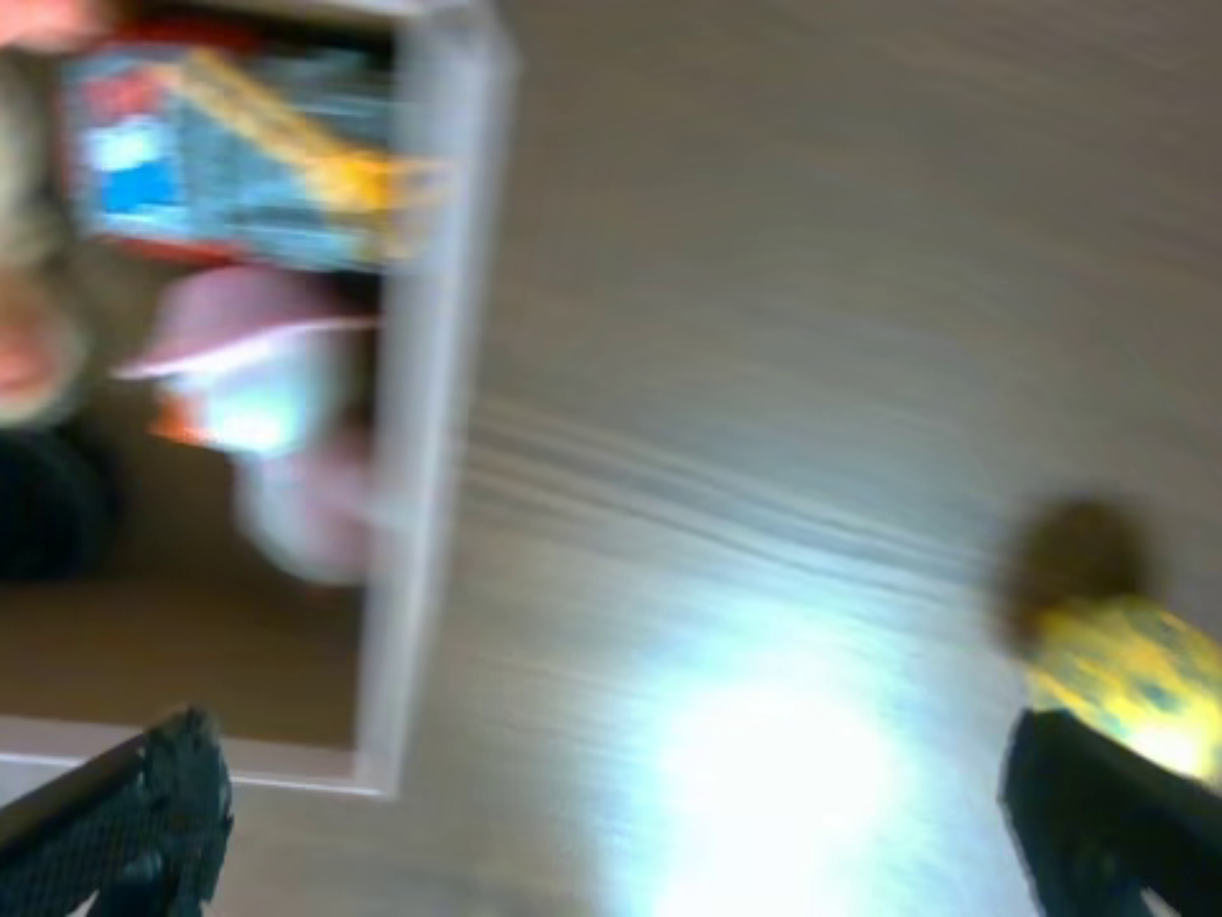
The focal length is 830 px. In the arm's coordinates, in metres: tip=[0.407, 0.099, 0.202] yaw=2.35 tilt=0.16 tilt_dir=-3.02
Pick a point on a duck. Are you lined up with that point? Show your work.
Duck: pixel (250, 360)
Going straight down, the gripper lands at: (570, 378)
Offset right in the picture ≈ -0.088 m
Offset up in the picture ≈ 0.019 m
Picture right, in the arm's axes = (cos(yaw), sin(yaw)) = (cos(2.35), sin(2.35)) = (-0.703, 0.711)
Picture up, in the arm's axes = (-sin(yaw), cos(yaw)) = (-0.711, -0.703)
Move = offset right × picture right + offset up × picture up = -0.088 × (-0.703, 0.711) + 0.019 × (-0.711, -0.703) = (0.048, -0.076) m
Target = tip + move = (0.407, 0.099) + (0.048, -0.076) = (0.455, 0.023) m
Distance to move = √(0.048² + (-0.076)²) = 0.090 m
Lined up (within 0.02 m)? 0.090 ≥ 0.02, so no
